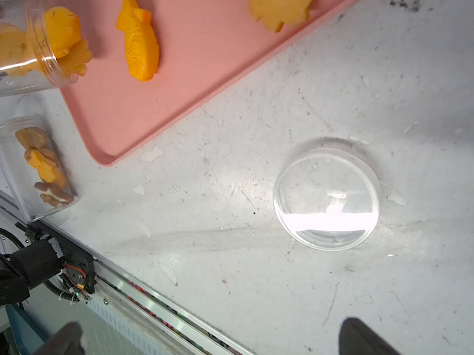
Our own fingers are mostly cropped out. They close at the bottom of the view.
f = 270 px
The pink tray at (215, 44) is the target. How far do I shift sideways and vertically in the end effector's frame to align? 0.1 in to the right; 3.3 in up.
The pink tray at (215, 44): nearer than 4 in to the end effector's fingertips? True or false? False.
